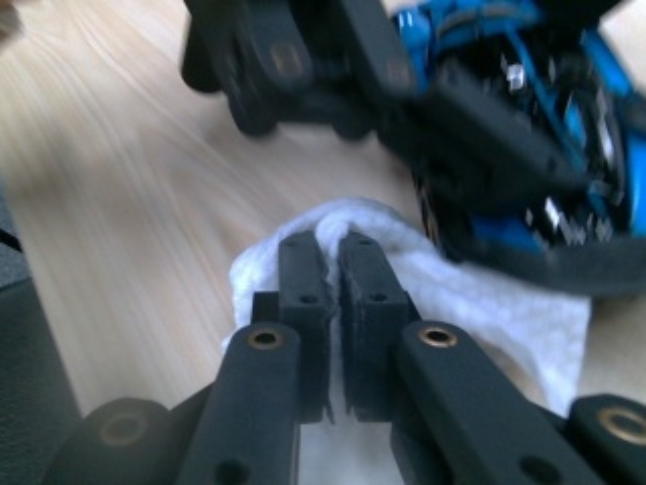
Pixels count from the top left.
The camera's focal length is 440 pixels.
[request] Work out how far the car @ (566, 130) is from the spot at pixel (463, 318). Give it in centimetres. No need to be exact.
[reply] 6
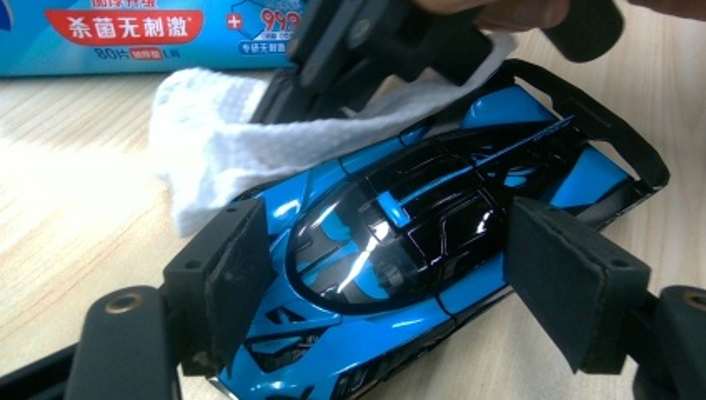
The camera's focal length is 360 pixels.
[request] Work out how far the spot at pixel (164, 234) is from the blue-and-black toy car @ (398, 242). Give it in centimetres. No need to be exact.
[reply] 9
